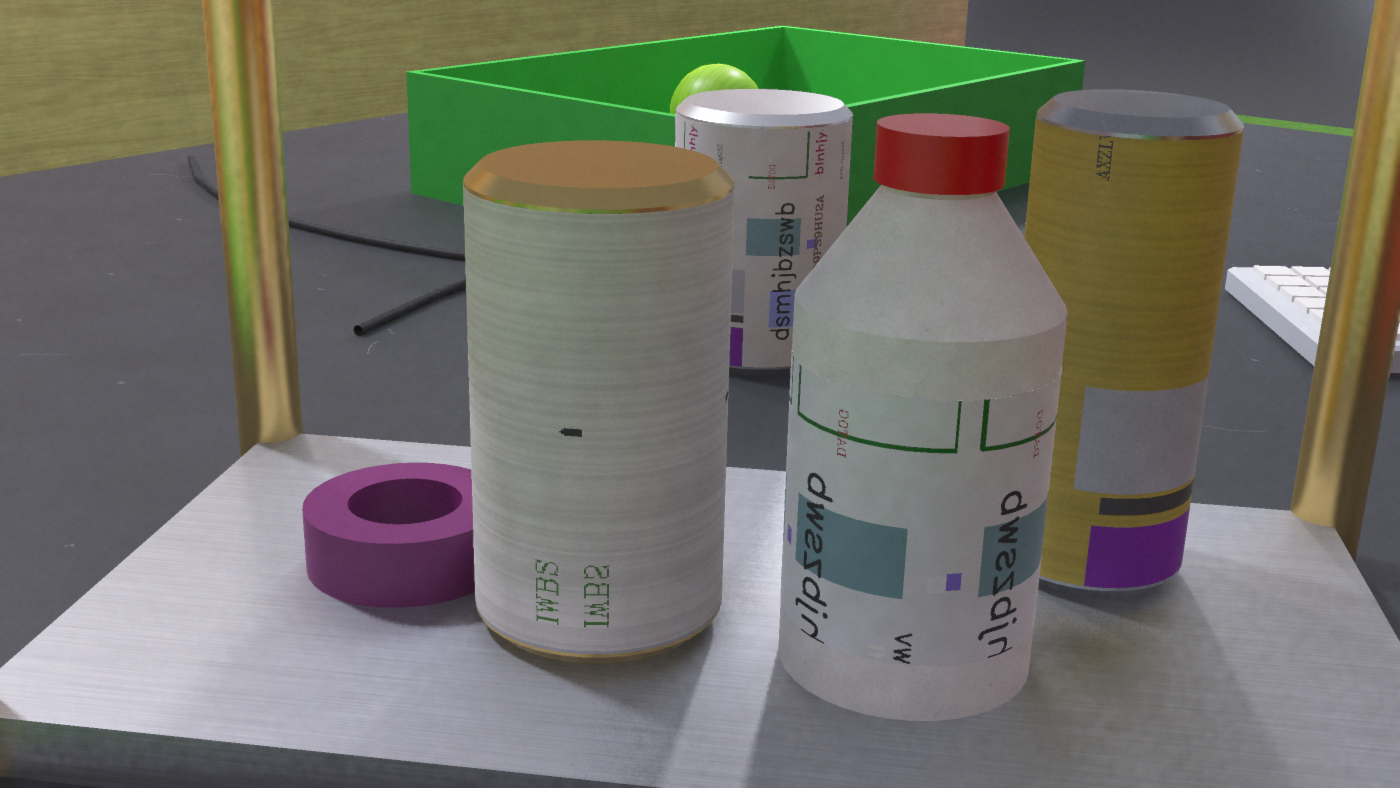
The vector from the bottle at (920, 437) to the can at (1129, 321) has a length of 9 cm.
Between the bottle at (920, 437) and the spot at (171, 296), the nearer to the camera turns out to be the bottle at (920, 437).
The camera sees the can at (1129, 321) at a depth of 40 cm.
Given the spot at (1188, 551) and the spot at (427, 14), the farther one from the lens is the spot at (427, 14).
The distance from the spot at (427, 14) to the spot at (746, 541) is 410 cm.
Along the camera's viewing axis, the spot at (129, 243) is 83 cm out.
